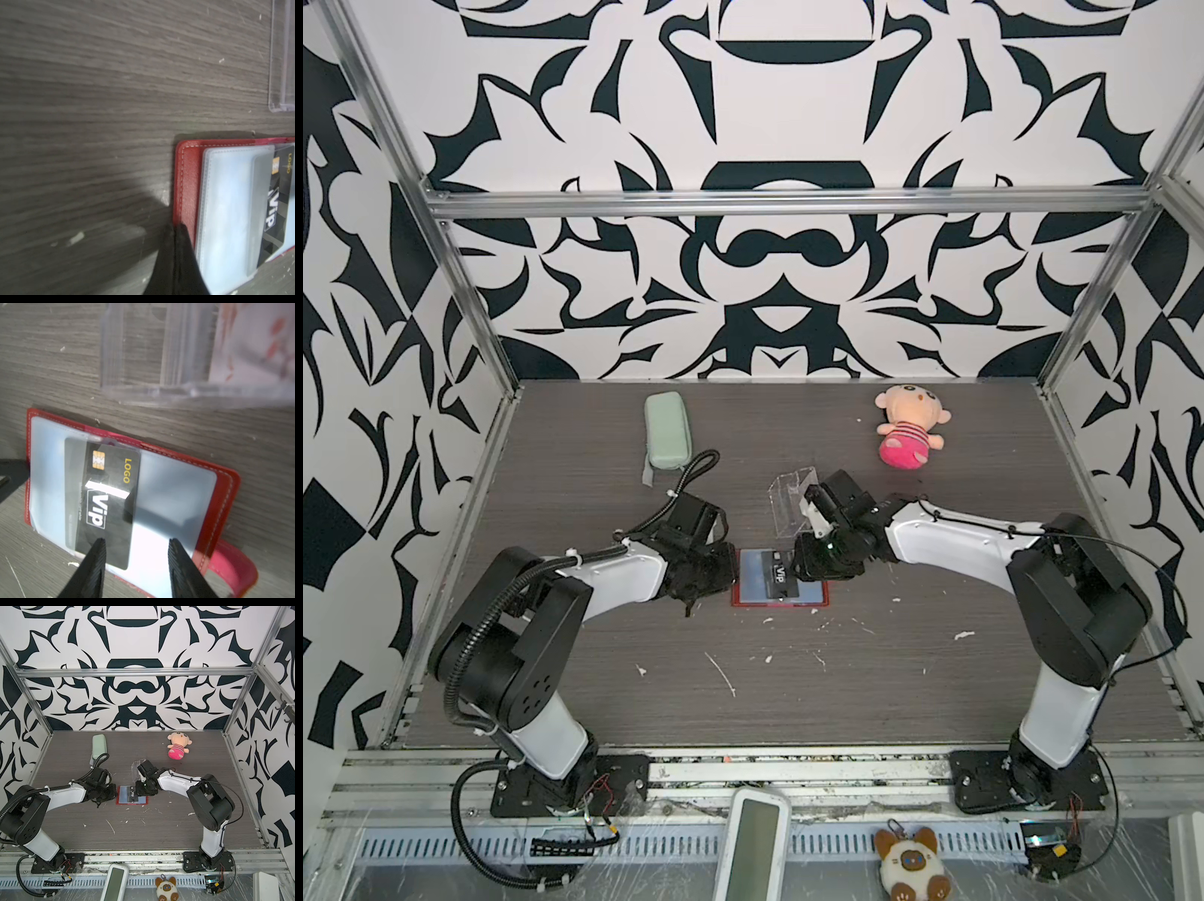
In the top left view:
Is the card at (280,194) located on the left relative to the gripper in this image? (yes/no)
no
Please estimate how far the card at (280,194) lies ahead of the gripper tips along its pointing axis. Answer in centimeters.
4
